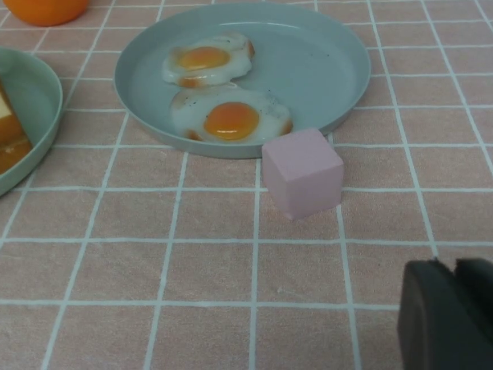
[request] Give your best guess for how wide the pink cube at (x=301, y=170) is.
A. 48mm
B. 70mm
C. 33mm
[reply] A
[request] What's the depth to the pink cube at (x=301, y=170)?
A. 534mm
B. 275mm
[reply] B
